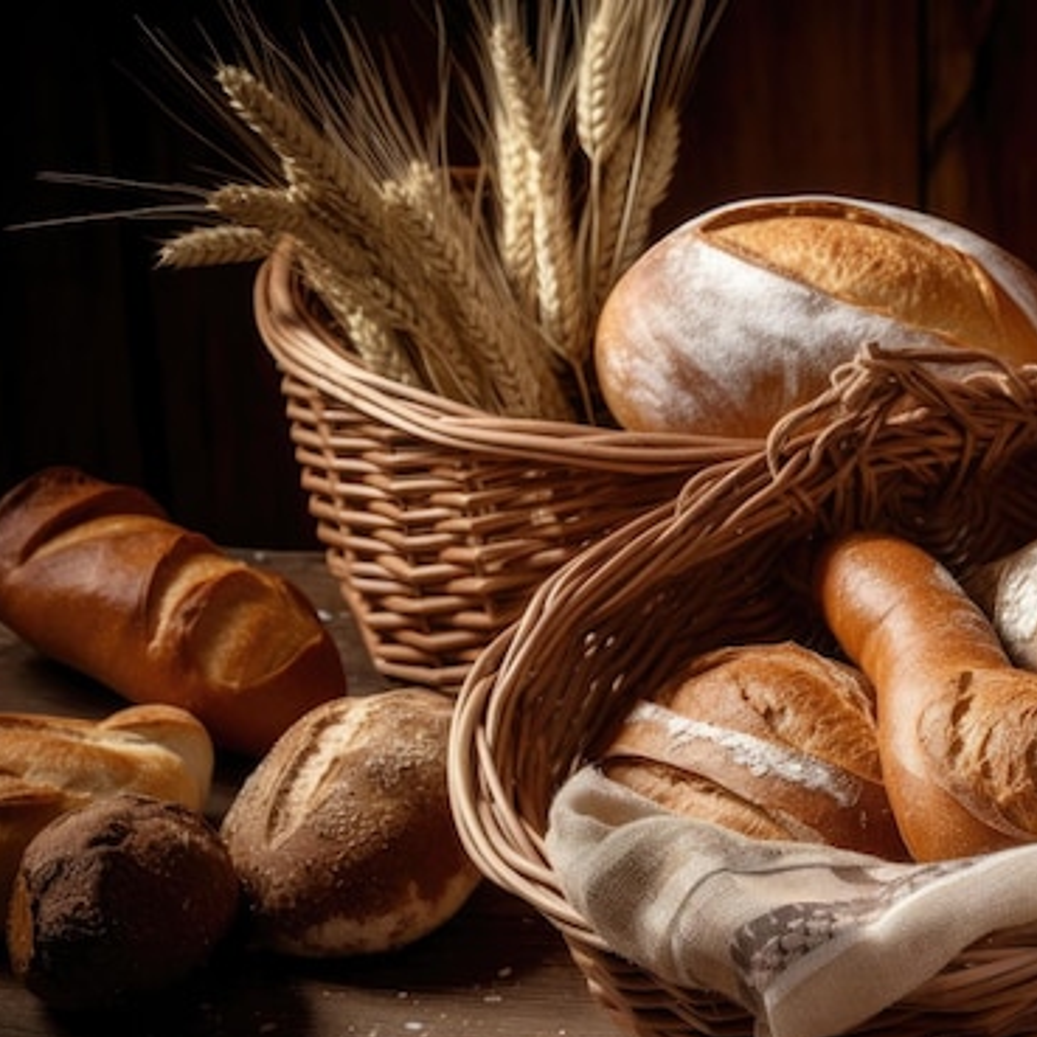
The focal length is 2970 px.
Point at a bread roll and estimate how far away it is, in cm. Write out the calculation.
Pixel: (799, 310)
Endpoints: (597, 344), (1029, 271)
Span in pixels = sqrt((1029 - 597)^2 + (344 - 271)^2) = 438 px
True span: about 20.8 cm
Depth = focal length * true span / span in pixels = 2970 * 20.8 / 438 = 141.0 cm
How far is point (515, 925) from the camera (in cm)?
123.9
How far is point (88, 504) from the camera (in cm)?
147.6
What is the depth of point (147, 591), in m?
1.39
